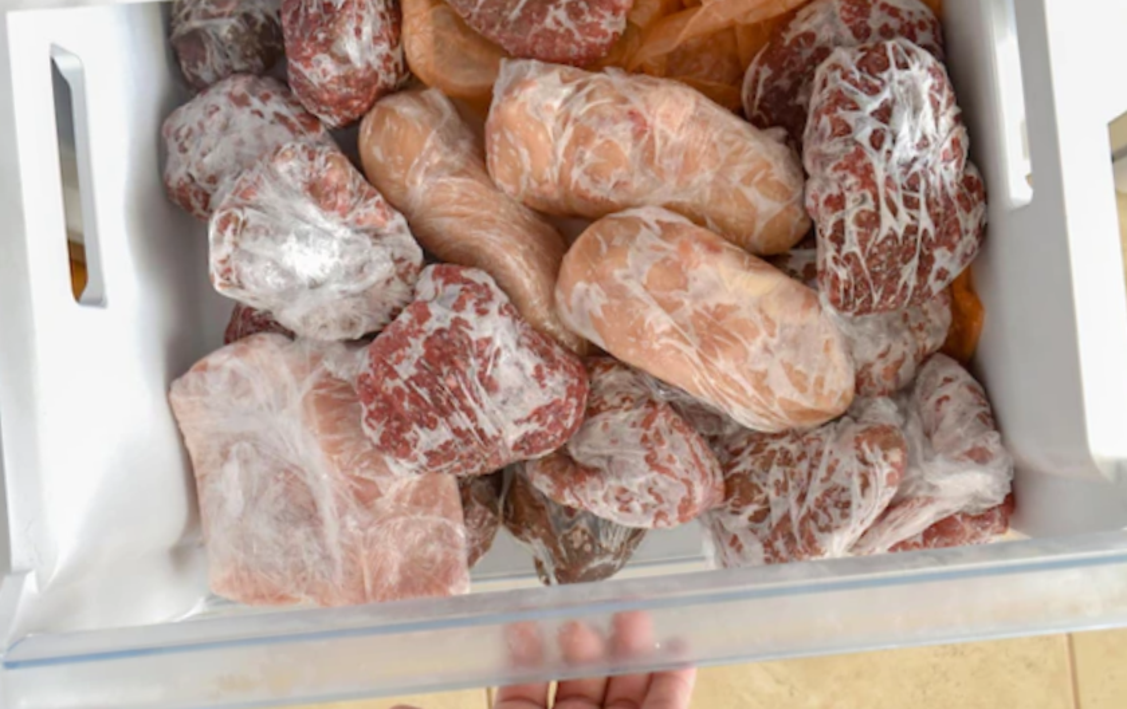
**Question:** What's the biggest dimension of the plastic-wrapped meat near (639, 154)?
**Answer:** 5.6 inches

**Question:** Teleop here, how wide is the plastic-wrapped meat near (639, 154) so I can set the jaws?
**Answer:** 2.3 inches

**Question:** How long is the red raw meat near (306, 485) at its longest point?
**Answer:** 5.8 inches

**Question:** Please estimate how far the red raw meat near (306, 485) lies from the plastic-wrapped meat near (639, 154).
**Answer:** 8.4 inches

